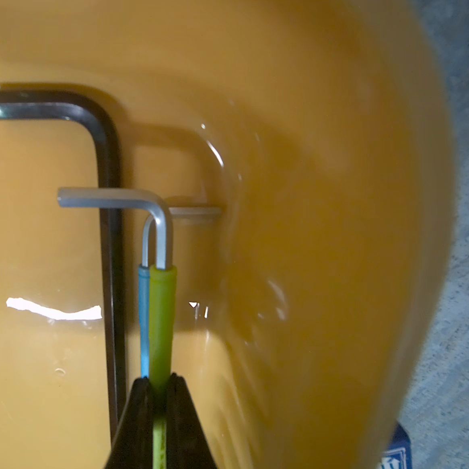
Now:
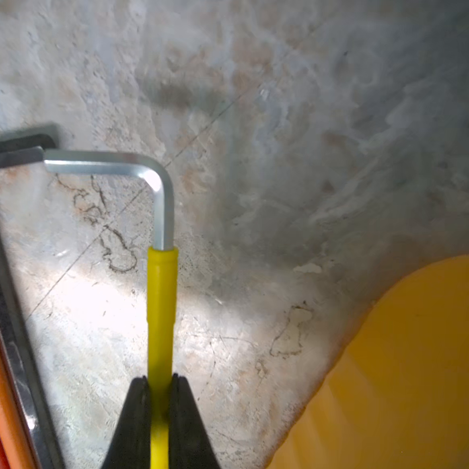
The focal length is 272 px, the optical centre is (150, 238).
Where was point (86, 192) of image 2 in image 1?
out of view
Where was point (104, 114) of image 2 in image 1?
out of view
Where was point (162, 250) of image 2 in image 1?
moved
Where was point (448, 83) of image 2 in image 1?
out of view
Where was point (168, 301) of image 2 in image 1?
moved
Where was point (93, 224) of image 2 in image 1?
out of view
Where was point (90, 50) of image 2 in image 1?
out of view
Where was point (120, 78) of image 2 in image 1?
out of view
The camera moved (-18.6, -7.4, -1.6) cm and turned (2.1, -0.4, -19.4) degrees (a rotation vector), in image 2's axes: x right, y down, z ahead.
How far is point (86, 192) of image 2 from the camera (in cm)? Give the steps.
Same point in image 1: out of view, so can't triangulate
Depth by eye ≈ 12.0 cm
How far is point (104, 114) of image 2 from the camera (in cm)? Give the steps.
Same point in image 1: out of view, so can't triangulate
Depth by eye ≈ 11.2 cm
